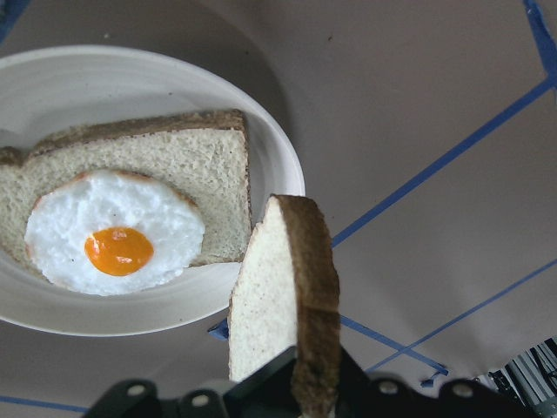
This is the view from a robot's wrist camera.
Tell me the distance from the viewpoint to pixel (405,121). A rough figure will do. 25 centimetres.
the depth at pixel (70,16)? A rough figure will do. 17 centimetres.
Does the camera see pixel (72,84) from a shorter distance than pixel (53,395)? Yes.
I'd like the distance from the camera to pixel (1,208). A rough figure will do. 20 centimetres.
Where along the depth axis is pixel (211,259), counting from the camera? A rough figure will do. 25 centimetres.
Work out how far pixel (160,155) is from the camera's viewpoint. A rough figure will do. 20 centimetres.
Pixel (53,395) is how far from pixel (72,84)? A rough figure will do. 31 centimetres.
